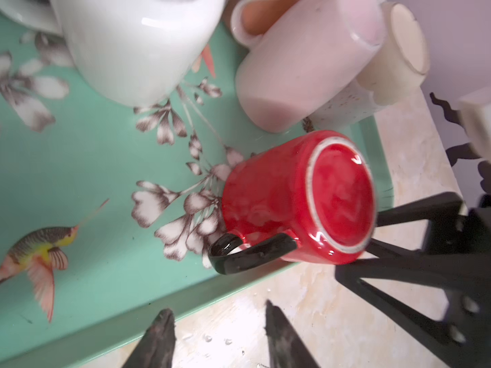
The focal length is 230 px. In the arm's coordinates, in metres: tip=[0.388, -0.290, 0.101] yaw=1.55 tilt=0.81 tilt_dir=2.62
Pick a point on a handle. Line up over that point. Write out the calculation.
Handle: pixel (280, 244)
Going straight down, the gripper lands at: (165, 291)
Offset right in the picture ≈ 0.049 m
Offset up in the picture ≈ 0.031 m
Picture right, in the arm's axes = (cos(yaw), sin(yaw)) = (cos(1.55), sin(1.55)) = (0.021, 1.000)
Picture up, in the arm's axes = (-sin(yaw), cos(yaw)) = (-1.000, 0.021)
Move = offset right * picture right + offset up * picture up = 0.049 * (0.021, 1.000) + 0.031 * (-1.000, 0.021) = (-0.030, 0.050) m
Target = tip + move = (0.388, -0.290) + (-0.030, 0.050) = (0.358, -0.240) m
Length of the move = sqrt((-0.030)^2 + 0.050^2) = 0.058 m
Already lined up (within 0.02 m)? 0.058 >= 0.02, so no
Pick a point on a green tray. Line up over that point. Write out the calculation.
Green tray: pixel (28, 176)
Going straight down, the gripper lands at: (165, 291)
Offset right in the picture ≈ -0.091 m
Offset up in the picture ≈ 0.071 m
Picture right, in the arm's axes = (cos(yaw), sin(yaw)) = (cos(1.55), sin(1.55)) = (0.021, 1.000)
Picture up, in the arm's axes = (-sin(yaw), cos(yaw)) = (-1.000, 0.021)
Move = offset right * picture right + offset up * picture up = -0.091 * (0.021, 1.000) + 0.071 * (-1.000, 0.021) = (-0.073, -0.090) m
Target = tip + move = (0.388, -0.290) + (-0.073, -0.090) = (0.315, -0.380) m
Length of the move = sqrt((-0.073)^2 + (-0.090)^2) = 0.116 m
Already lined up (within 0.02 m)? 0.116 >= 0.02, so no
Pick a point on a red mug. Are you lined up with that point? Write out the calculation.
Red mug: pixel (298, 200)
Going straight down, the gripper lands at: (165, 291)
Offset right in the picture ≈ 0.056 m
Offset up in the picture ≈ 0.054 m
Picture right, in the arm's axes = (cos(yaw), sin(yaw)) = (cos(1.55), sin(1.55)) = (0.021, 1.000)
Picture up, in the arm's axes = (-sin(yaw), cos(yaw)) = (-1.000, 0.021)
Move = offset right * picture right + offset up * picture up = 0.056 * (0.021, 1.000) + 0.054 * (-1.000, 0.021) = (-0.053, 0.057) m
Target = tip + move = (0.388, -0.290) + (-0.053, 0.057) = (0.335, -0.233) m
Length of the move = sqrt((-0.053)^2 + 0.057^2) = 0.078 m
Lined up (within 0.02 m)? 0.078 >= 0.02, so no
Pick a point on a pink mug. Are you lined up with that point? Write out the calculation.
Pink mug: pixel (303, 61)
Going straight down, the gripper lands at: (165, 291)
Offset right in the picture ≈ 0.080 m
Offset up in the picture ≈ 0.159 m
Picture right, in the arm's axes = (cos(yaw), sin(yaw)) = (cos(1.55), sin(1.55)) = (0.021, 1.000)
Picture up, in the arm's axes = (-sin(yaw), cos(yaw)) = (-1.000, 0.021)
Move = offset right * picture right + offset up * picture up = 0.080 * (0.021, 1.000) + 0.159 * (-1.000, 0.021) = (-0.157, 0.083) m
Target = tip + move = (0.388, -0.290) + (-0.157, 0.083) = (0.231, -0.207) m
Length of the move = sqrt((-0.157)^2 + 0.083^2) = 0.178 m
Lined up (within 0.02 m)? 0.178 >= 0.02, so no
